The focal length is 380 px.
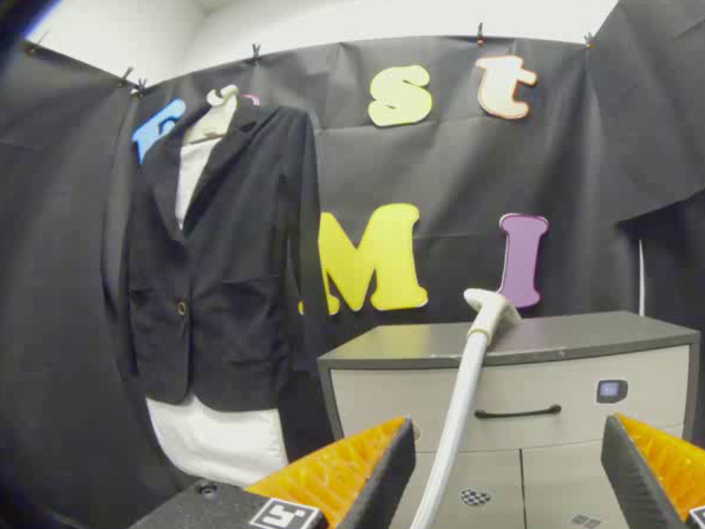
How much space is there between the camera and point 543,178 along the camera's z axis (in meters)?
0.916

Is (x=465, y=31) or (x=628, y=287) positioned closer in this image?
(x=628, y=287)

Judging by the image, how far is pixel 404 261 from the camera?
3.288ft

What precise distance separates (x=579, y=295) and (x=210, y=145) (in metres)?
0.996

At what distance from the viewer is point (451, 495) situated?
44.7 cm

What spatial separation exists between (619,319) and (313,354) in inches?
20.56

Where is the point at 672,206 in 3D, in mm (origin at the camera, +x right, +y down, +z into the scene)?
(670, -160, 597)

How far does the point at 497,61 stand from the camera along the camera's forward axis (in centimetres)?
97.1

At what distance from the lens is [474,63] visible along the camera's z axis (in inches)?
39.37

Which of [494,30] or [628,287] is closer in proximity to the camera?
[628,287]

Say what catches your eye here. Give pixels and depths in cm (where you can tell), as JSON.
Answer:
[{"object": "grey cabinet", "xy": [517, 456], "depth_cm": 41.7}, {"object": "dark jacket", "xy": [222, 268], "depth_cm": 62.6}, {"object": "white shirt", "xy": [216, 438]}]

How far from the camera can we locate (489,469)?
1.410ft

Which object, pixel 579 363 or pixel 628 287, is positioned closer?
pixel 579 363

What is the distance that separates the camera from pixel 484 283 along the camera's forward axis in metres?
0.972

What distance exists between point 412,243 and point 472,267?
0.178m

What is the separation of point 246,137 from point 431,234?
1.877 ft

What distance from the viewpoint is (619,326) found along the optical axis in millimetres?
472

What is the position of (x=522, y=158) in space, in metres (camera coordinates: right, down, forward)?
(0.450, -0.345, 0.943)
